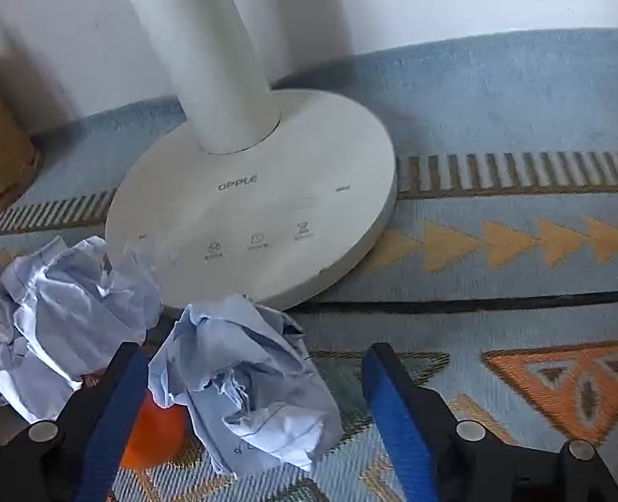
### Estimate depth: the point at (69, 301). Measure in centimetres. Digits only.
10.9

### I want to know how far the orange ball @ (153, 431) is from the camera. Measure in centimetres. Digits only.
12.0

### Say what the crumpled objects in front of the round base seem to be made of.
They seem to be made of paper.

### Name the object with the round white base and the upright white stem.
A lamp base

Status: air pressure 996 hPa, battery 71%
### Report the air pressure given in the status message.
The air pressure is 996 hPa.

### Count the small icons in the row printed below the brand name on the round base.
There are three small icons in the row.

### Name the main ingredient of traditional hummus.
Chickpeas

